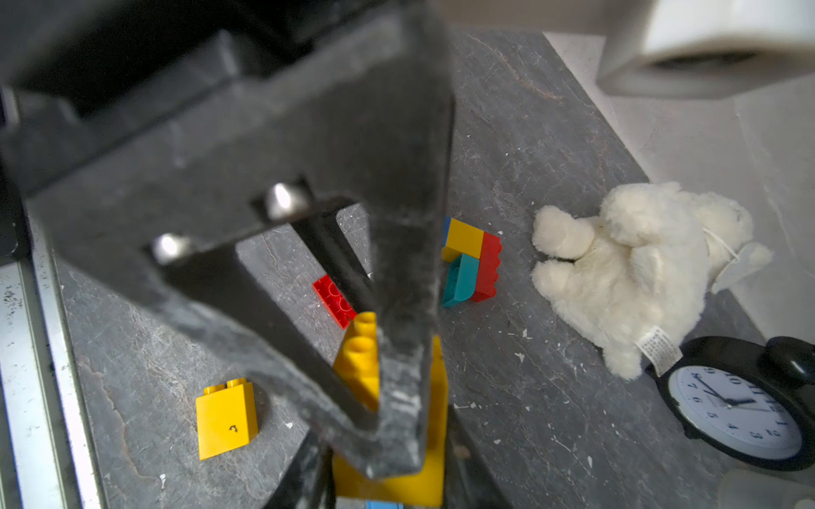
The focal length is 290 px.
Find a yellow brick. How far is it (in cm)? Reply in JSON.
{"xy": [225, 407], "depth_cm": 20.6}
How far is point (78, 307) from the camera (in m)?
0.232
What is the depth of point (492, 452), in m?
0.265
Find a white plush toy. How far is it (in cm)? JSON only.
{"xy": [649, 253], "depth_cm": 23.2}
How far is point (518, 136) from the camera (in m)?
0.401
